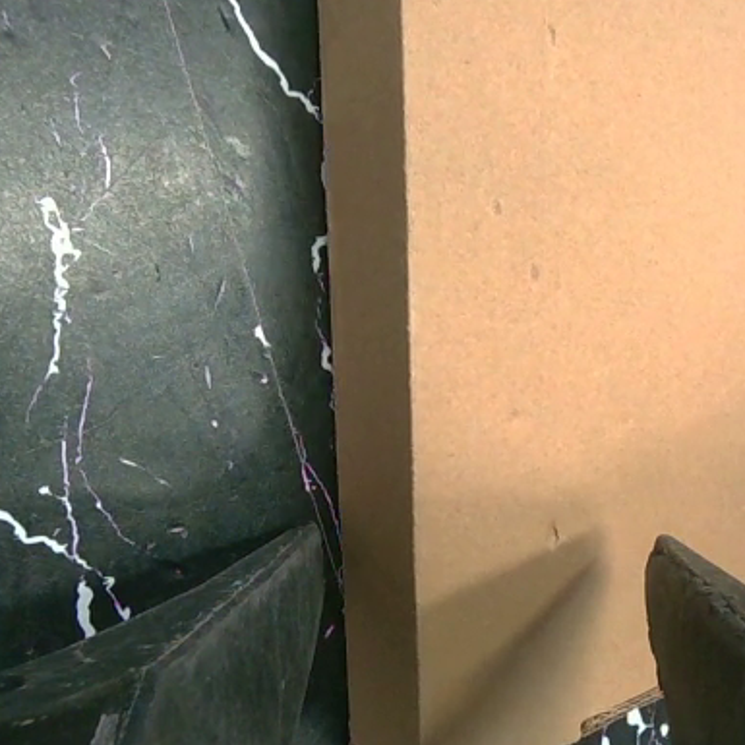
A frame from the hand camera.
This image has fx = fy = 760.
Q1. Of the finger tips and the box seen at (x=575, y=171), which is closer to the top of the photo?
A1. The box seen at (x=575, y=171) is nearer the top of the photo than the finger tips.

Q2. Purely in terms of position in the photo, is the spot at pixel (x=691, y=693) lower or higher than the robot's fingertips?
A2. In the photo, the spot at pixel (x=691, y=693) appears lower than the robot's fingertips.

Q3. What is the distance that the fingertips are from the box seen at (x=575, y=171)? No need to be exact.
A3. The fingertips are 7 cm from the box seen at (x=575, y=171).

